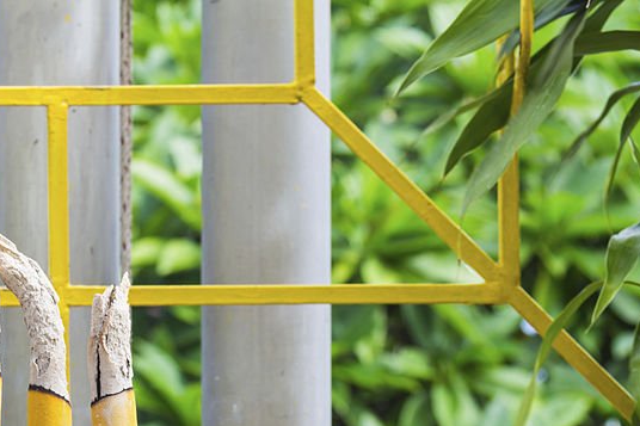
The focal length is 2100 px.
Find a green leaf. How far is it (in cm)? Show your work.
Location: (527, 111)
Edge pixels: (463, 214), (584, 16)
Size in the image = sqrt((584 - 463)**2 + (214 - 16)**2) = 232 px
Real size ~ 22.6 cm
Depth = focal length * real size / size in the image = 2100 * 22.6 / 232 = 204.6 cm
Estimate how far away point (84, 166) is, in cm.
232.2
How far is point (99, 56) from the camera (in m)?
2.33
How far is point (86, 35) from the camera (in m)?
2.32
